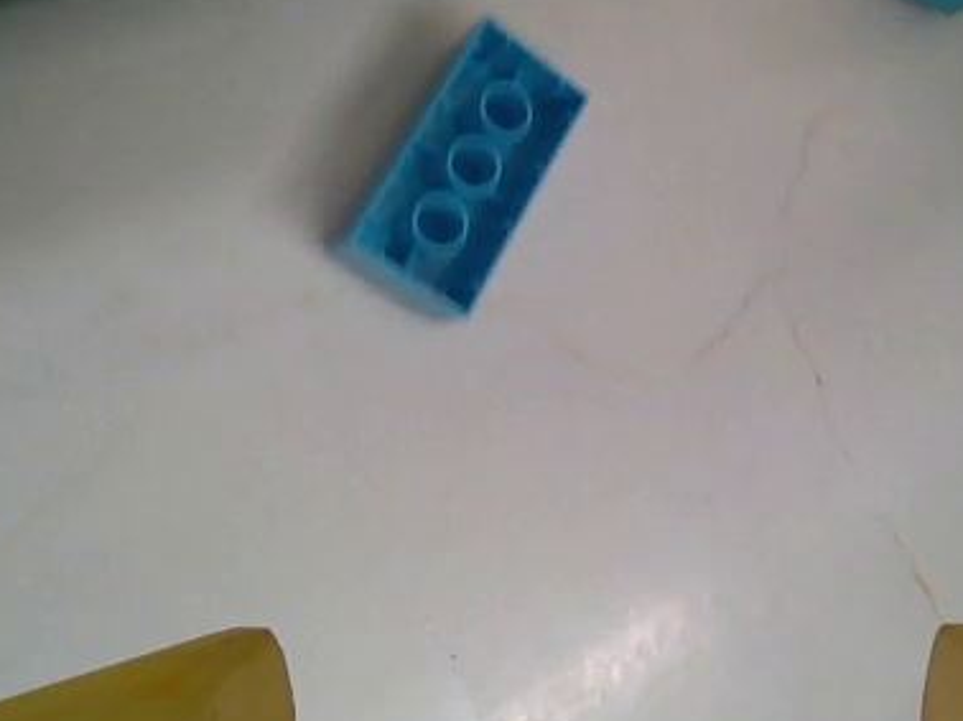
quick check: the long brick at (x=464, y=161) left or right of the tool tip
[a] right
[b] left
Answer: b
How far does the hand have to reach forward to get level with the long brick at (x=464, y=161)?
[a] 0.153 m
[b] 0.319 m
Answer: a
